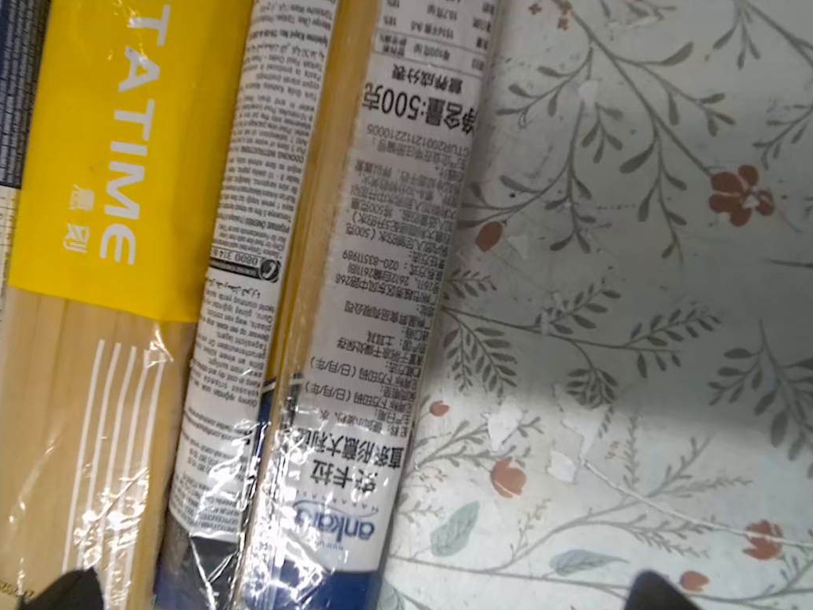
If the camera rolled a half turn around its lens axis, which side of the image would the yellow bag seen at (123, 122) be on, right or left?
right
On which side should I place a label so it sits over the yellow bag seen at (123, 122), left or right?
left
